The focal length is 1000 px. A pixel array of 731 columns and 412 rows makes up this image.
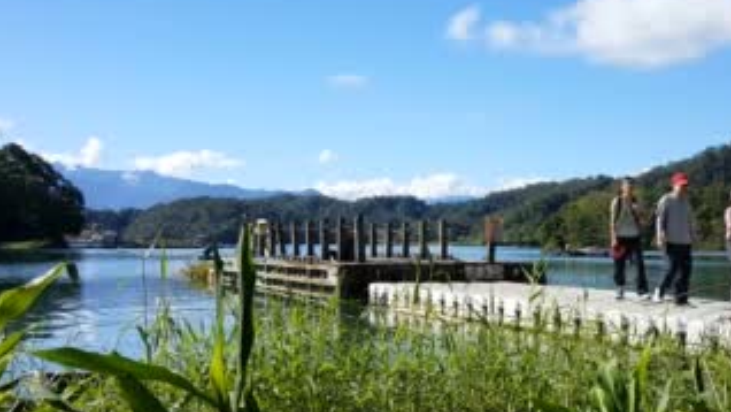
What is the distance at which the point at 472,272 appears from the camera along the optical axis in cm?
2667

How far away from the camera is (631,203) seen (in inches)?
610

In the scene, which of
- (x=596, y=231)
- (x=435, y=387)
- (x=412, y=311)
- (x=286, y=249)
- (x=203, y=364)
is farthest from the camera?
(x=286, y=249)

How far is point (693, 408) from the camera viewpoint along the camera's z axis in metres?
0.95

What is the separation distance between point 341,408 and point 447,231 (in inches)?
1190

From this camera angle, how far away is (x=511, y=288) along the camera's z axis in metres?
19.3

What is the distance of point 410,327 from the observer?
5804mm

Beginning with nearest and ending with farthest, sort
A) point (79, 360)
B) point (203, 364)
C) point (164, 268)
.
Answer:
point (79, 360)
point (164, 268)
point (203, 364)

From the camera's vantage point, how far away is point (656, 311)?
40.4ft

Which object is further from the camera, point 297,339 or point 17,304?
point 297,339

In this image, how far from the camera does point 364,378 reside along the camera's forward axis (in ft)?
15.6

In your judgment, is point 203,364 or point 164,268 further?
point 203,364

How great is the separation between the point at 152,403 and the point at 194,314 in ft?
18.3

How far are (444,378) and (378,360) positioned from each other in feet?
1.72

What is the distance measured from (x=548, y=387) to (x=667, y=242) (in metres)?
10.8

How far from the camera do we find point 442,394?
459 cm

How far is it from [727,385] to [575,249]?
452cm

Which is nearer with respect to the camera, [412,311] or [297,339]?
[297,339]

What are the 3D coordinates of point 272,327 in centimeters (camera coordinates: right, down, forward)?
(-47, 62, 508)

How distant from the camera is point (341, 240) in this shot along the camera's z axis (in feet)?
115

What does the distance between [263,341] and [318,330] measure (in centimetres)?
29

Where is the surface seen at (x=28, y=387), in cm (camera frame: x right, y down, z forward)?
(-46, 25, 140)

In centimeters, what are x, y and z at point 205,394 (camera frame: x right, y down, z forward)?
(-10, 12, 62)
